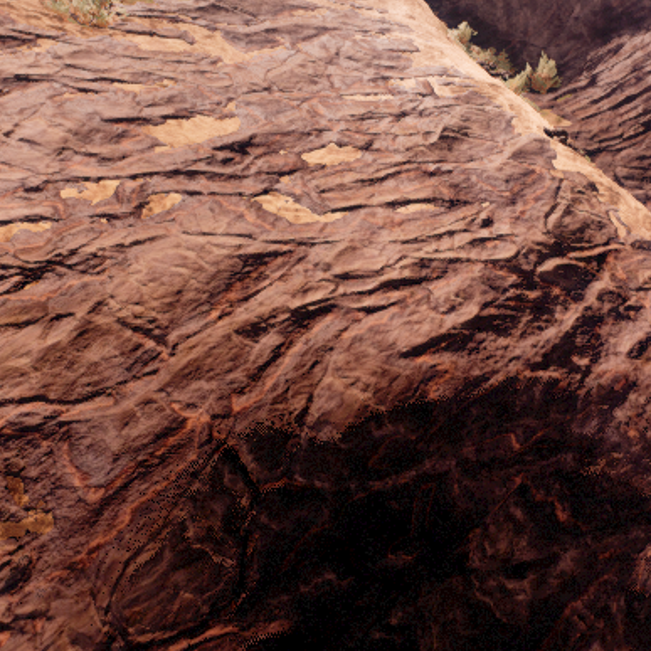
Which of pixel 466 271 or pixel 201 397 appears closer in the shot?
pixel 201 397

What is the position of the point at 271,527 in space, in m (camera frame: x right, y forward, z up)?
(-0.29, 3.31, -1.18)

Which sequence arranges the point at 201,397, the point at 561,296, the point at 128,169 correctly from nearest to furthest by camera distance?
1. the point at 201,397
2. the point at 561,296
3. the point at 128,169

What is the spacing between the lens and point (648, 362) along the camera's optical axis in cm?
364

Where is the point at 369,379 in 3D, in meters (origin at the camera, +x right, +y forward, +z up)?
(0.31, 3.55, -0.35)

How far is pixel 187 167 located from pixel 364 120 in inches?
70.7

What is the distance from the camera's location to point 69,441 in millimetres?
3270

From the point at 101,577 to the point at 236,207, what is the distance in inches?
99.3

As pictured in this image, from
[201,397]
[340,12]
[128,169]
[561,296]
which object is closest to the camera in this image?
[201,397]

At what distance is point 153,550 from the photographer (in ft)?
10.4

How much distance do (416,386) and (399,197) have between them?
1.74 meters

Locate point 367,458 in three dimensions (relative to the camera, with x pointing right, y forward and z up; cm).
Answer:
(29, 344, -84)

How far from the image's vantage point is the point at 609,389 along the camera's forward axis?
11.6 feet

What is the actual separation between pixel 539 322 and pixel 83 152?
3628 mm

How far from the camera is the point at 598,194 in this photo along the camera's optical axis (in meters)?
4.65

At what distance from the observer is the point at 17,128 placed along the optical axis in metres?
4.31

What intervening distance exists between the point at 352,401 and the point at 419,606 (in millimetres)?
1309

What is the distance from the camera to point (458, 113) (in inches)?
213

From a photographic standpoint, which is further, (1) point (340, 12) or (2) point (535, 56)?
(2) point (535, 56)

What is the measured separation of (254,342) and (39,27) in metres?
3.66

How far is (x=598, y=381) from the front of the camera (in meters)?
3.56

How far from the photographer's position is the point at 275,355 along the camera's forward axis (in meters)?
3.59

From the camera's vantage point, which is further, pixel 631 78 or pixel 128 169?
pixel 631 78
